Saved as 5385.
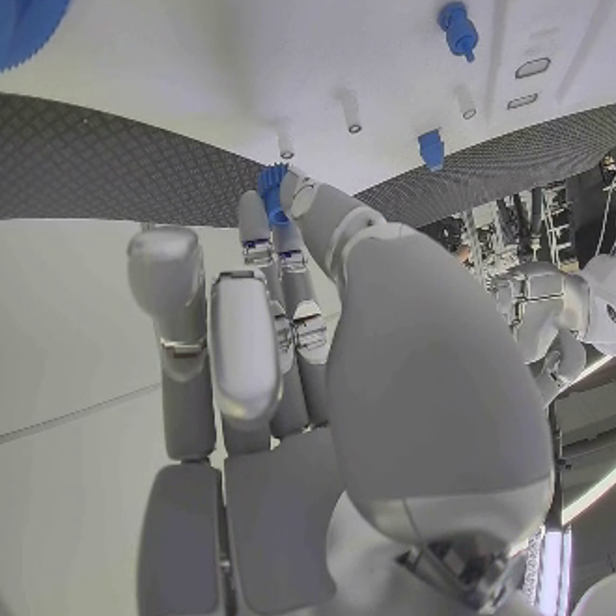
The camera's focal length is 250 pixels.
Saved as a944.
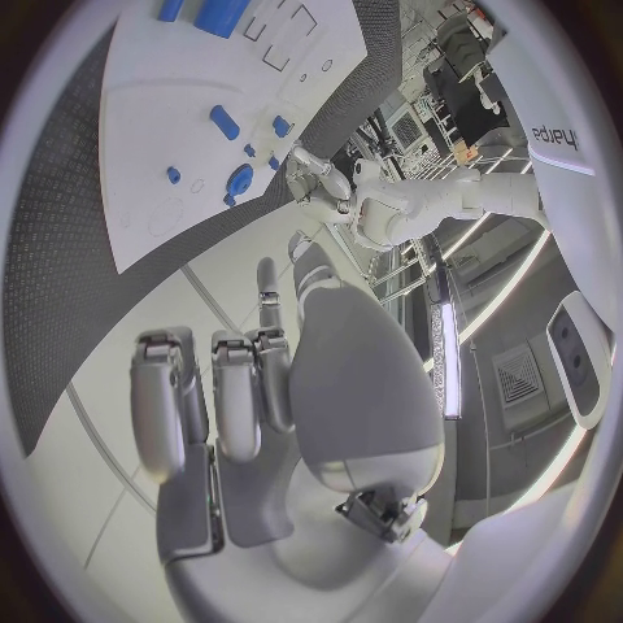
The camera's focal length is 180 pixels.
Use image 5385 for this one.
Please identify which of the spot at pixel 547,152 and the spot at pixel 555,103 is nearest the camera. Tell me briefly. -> the spot at pixel 555,103
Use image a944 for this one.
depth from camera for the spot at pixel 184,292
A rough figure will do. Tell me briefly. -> Estimated at 1169 mm.
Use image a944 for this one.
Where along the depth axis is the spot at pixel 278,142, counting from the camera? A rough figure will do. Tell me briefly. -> Looks like 291 mm.
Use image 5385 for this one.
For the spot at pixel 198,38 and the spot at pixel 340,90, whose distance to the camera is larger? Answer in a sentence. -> The spot at pixel 340,90 is the more distant one.
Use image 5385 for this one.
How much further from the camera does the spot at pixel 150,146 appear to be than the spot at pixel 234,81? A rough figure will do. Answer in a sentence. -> Depth difference is 28 mm.
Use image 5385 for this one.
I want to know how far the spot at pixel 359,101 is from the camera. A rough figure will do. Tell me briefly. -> Approximately 126 mm.
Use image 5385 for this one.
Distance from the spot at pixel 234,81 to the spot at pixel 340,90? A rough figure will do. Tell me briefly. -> Around 57 mm.
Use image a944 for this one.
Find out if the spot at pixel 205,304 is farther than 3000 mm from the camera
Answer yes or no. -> no
